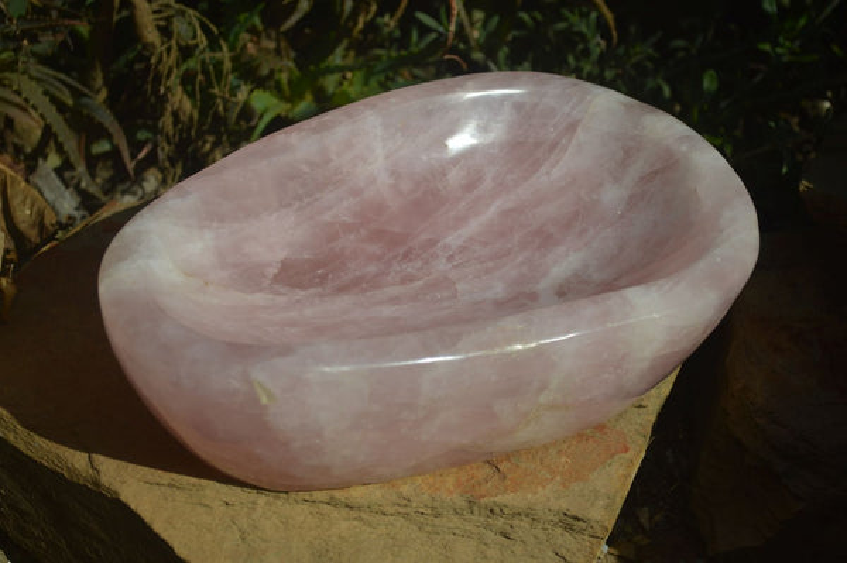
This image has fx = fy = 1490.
What's the distance from my viewpoint to the polished rose quartz bowl at [428, 281] (cm)? A rough figure will do. Reply in plain English. Answer: Seen from the camera, the polished rose quartz bowl at [428, 281] lies at a depth of 65 centimetres.
In the real world, how long is the polished rose quartz bowl at [428, 281] (cm)? A rough figure will do. Reply in plain English. Answer: The span of the polished rose quartz bowl at [428, 281] along its longest direction is 27 centimetres.
